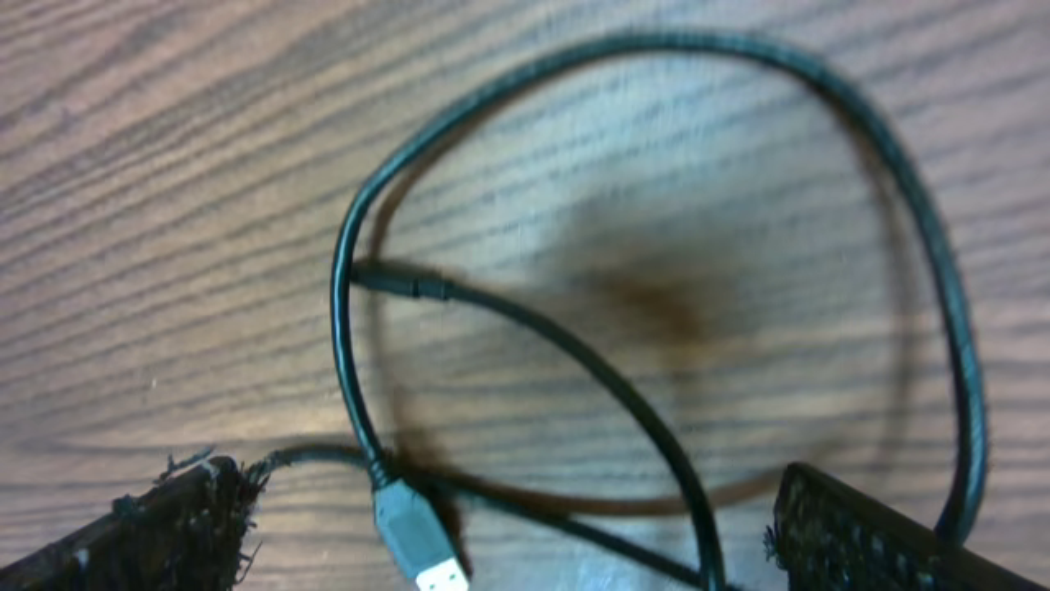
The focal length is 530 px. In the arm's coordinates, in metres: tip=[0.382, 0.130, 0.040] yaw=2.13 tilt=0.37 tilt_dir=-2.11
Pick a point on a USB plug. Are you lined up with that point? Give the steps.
USB plug: pixel (410, 526)
Spot straight below the gripper: (552, 405)
Error right in the image ≈ -0.037 m
Error up in the image ≈ -0.033 m
Image right, in the arm's axes = (cos(yaw), sin(yaw)) = (cos(2.13), sin(2.13)) = (-0.531, 0.848)
Image up, in the arm's axes = (-sin(yaw), cos(yaw)) = (-0.848, -0.531)
Move = error right · image right + error up · image up = -0.037 · (-0.531, 0.848) + (-0.033) · (-0.848, -0.531) = (0.048, -0.014) m
New position = tip + move = (0.382, 0.130) + (0.048, -0.014) = (0.430, 0.116) m
Distance to move = √(0.048² + (-0.014)²) = 0.050 m
Lined up (within 0.02 m)? 0.050 ≥ 0.02, so no
